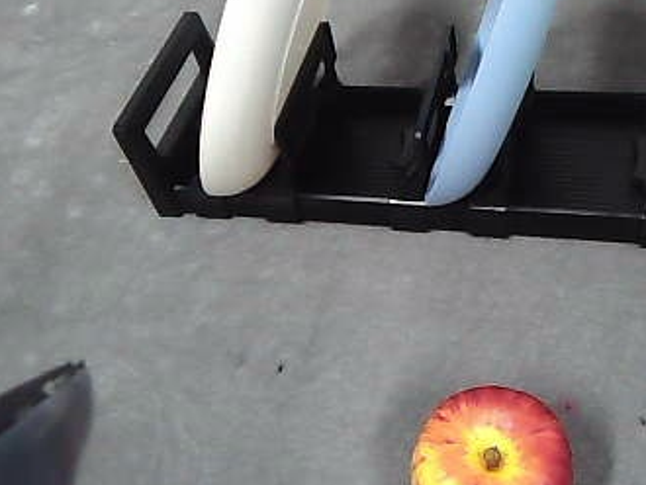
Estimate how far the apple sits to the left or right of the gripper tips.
I'd say 0.033 m to the right.
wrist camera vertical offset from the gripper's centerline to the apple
0.158 m down.
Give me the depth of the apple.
0.373 m or so.
